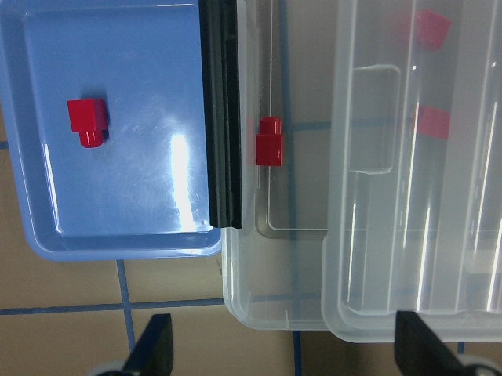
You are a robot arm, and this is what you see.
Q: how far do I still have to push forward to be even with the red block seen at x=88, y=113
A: ~28.2 cm
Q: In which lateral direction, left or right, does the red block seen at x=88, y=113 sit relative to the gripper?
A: Left
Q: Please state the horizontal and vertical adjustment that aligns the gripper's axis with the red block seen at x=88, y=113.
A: Left by 20.8 cm, up by 11.9 cm
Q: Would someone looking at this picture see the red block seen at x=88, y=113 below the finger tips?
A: No
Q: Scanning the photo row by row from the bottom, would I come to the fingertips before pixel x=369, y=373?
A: No
